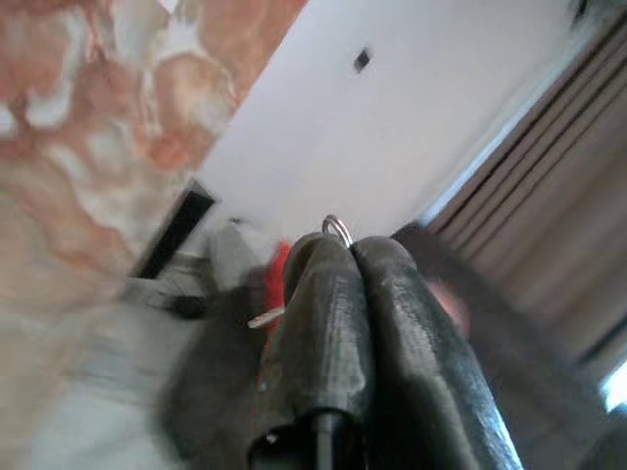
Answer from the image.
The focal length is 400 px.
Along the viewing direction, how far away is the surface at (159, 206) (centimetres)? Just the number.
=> 40.3
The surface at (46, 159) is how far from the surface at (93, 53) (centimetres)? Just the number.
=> 8.4
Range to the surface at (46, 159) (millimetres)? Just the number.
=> 284
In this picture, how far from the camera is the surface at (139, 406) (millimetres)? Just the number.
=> 868
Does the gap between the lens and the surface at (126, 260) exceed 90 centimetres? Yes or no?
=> No
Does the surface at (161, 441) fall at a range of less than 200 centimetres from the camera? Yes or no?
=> Yes
